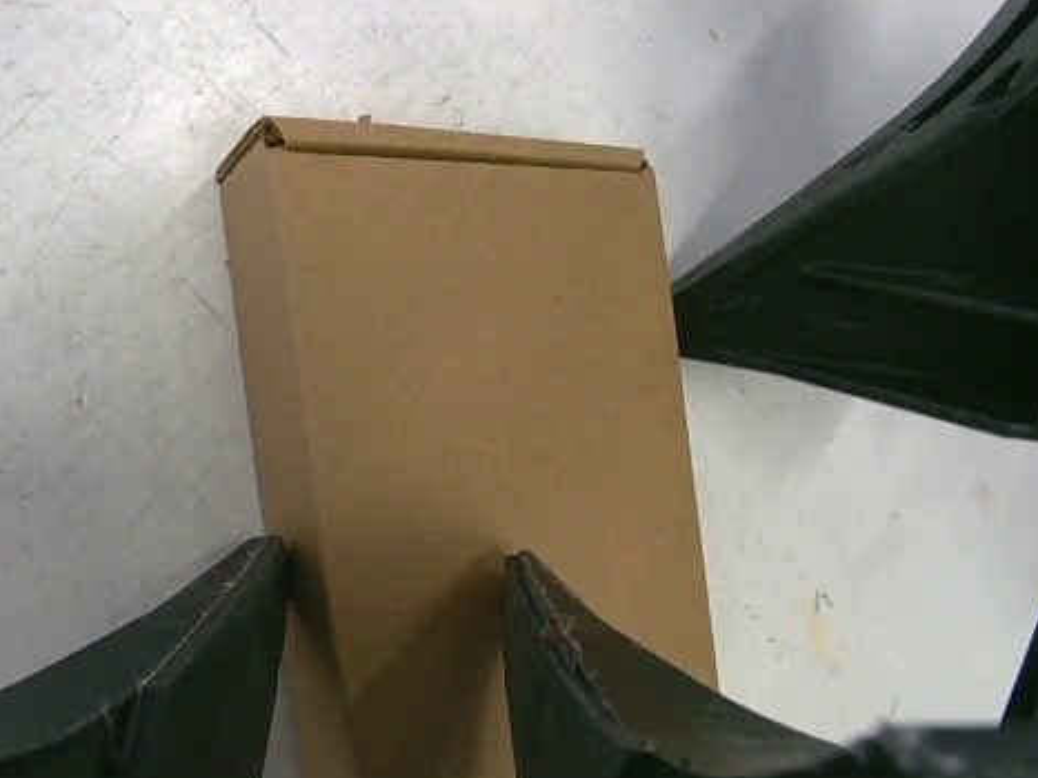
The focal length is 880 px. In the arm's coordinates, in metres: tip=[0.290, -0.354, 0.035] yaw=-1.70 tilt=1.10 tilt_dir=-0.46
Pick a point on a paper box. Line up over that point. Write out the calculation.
Paper box: pixel (470, 479)
Where the gripper would land: (390, 566)
Offset right in the image ≈ 0.011 m
Offset up in the image ≈ 0.016 m
Image right, in the arm's axes = (cos(yaw), sin(yaw)) = (cos(-1.70), sin(-1.70)) = (-0.129, -0.992)
Image up, in the arm's axes = (-sin(yaw), cos(yaw)) = (0.992, -0.129)
Move = offset right × image right + offset up × image up = 0.011 × (-0.129, -0.992) + 0.016 × (0.992, -0.129) = (0.014, -0.013) m
New position = tip + move = (0.290, -0.354) + (0.014, -0.013) = (0.304, -0.367) m
Distance to move = √(0.014² + (-0.013)²) = 0.019 m
Lined up to begin with (within 0.02 m)? 0.019 < 0.02, so yes
